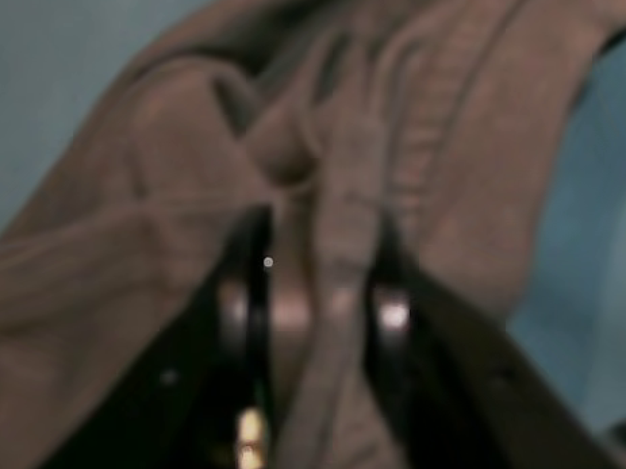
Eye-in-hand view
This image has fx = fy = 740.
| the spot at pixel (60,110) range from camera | 24.3 centimetres. |
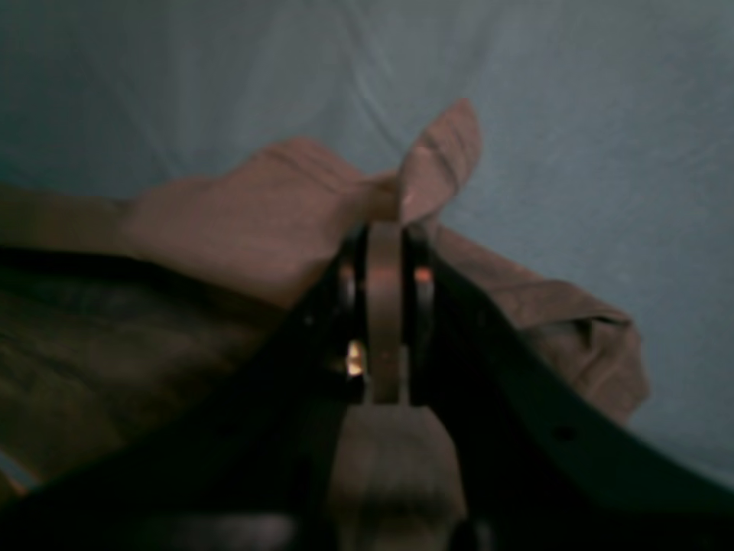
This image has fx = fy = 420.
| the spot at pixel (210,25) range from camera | 27.8 centimetres. |
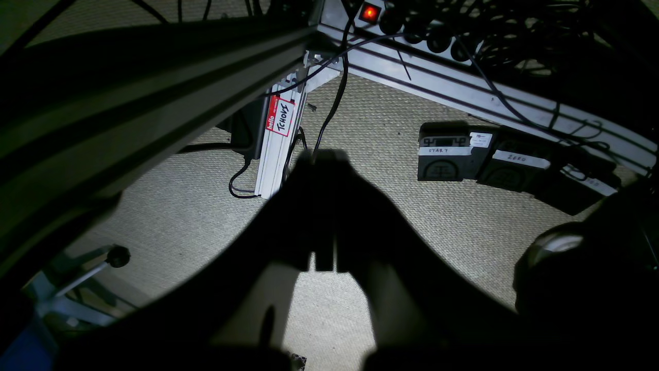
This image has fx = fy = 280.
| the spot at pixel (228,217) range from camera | 92.5 centimetres. |
